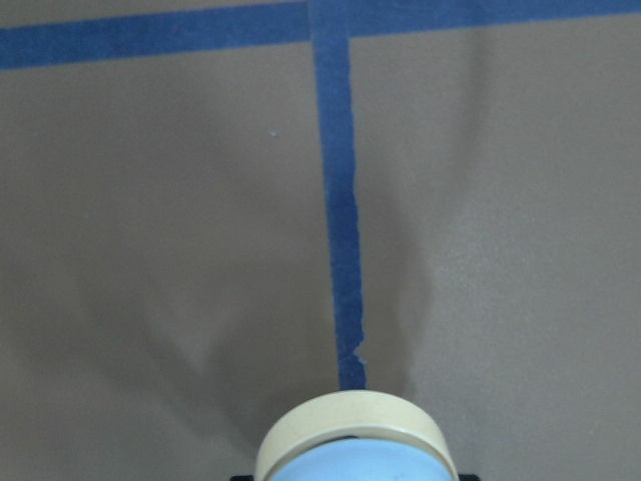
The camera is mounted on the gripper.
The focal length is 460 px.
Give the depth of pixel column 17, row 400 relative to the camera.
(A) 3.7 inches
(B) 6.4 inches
B
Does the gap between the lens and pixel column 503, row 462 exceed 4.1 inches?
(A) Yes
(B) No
A
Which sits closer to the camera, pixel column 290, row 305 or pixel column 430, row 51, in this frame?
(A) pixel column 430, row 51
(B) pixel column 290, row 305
A
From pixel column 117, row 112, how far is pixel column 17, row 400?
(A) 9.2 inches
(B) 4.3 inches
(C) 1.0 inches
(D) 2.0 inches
B
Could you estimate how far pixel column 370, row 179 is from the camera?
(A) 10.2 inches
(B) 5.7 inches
B
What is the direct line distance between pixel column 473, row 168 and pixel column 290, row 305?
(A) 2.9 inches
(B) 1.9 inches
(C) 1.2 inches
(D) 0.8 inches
A
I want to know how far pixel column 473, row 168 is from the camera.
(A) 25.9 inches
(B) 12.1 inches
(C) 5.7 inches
C
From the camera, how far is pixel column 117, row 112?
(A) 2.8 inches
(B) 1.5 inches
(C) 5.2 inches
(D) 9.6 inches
C
